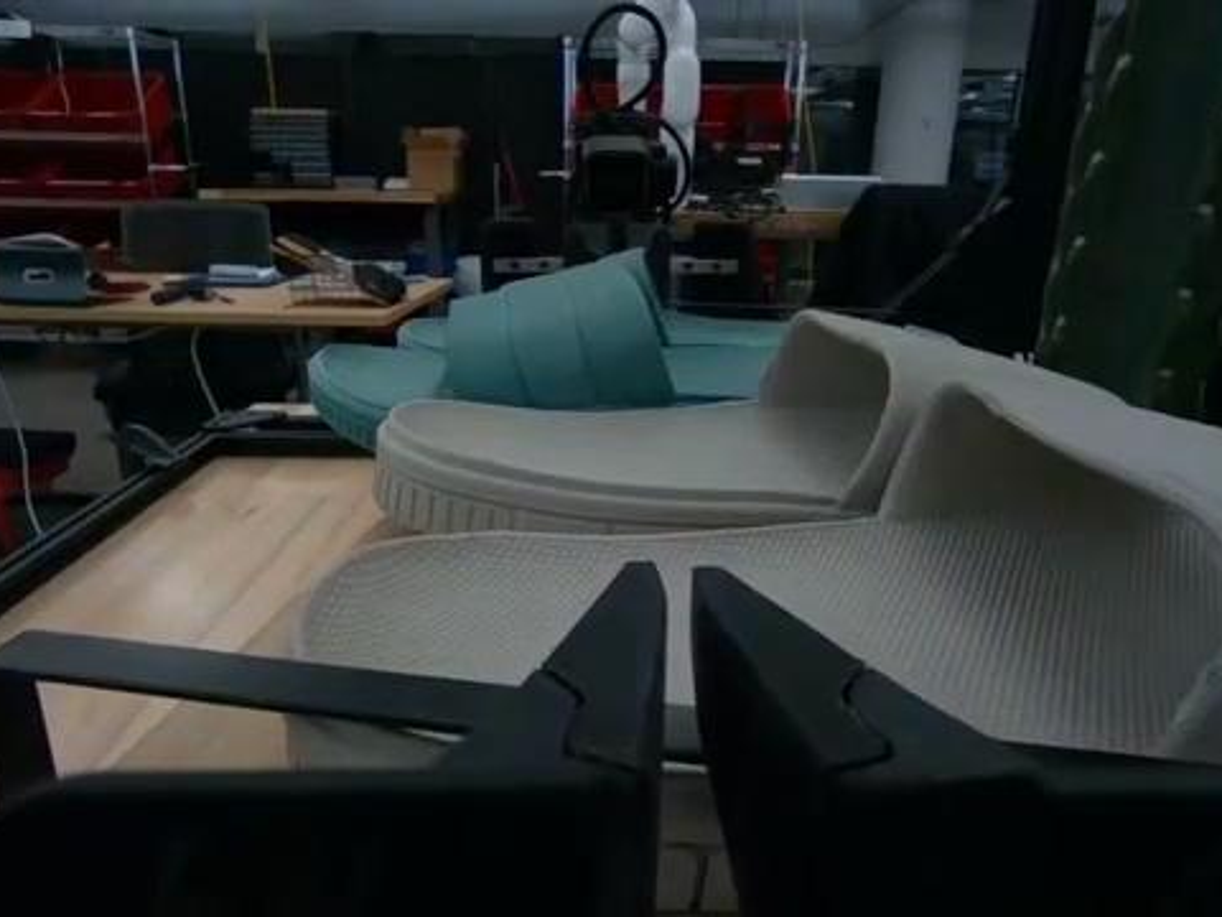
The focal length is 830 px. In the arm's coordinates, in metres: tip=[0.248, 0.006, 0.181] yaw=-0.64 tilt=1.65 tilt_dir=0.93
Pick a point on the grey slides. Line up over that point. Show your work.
Grey slides: at (978, 548)
Going straight down, the gripper lands: below the picture
Offset right in the picture ≈ 0.070 m
Offset up in the picture ≈ 0.061 m
Picture right, in the arm's axes = (cos(yaw), sin(yaw)) = (cos(-0.64), sin(-0.64)) = (0.802, -0.597)
Picture up, in the arm's axes = (-sin(yaw), cos(yaw)) = (0.597, 0.802)
Move = offset right × picture right + offset up × picture up = 0.070 × (0.802, -0.597) + 0.061 × (0.597, 0.802) = (0.093, 0.007) m
Goal = tip + move = (0.248, 0.006) + (0.093, 0.007) = (0.341, 0.013) m
Distance to move = √(0.093² + 0.007²) = 0.093 m
Lined up to begin with (within 0.02 m)? 0.093 ≥ 0.02, so no
